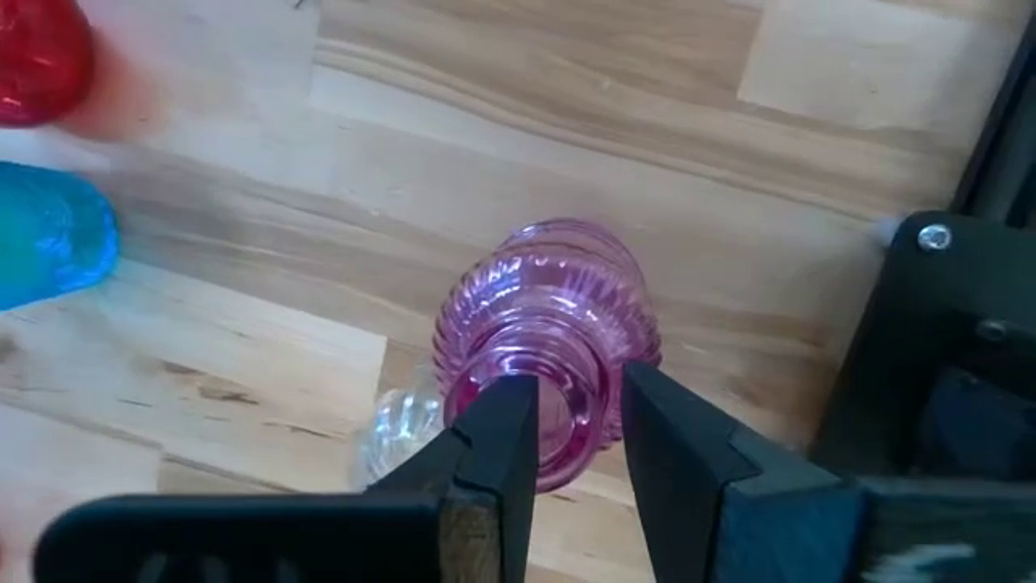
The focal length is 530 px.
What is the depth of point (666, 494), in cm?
7.9
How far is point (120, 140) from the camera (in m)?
0.234
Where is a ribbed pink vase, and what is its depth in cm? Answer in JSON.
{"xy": [547, 316], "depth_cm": 11.7}
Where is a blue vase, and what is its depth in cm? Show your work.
Pixel: (59, 235)
Edges: (59, 172), (59, 293)
Apparent span = 293 − 172 = 121 px
Actual span ≈ 5.3 cm
Distance = focal length × actual span ÷ apparent span = 530 × 5.3 ÷ 121 = 23.2 cm
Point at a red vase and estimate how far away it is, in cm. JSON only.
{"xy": [44, 29], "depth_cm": 20.7}
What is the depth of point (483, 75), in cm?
21.1
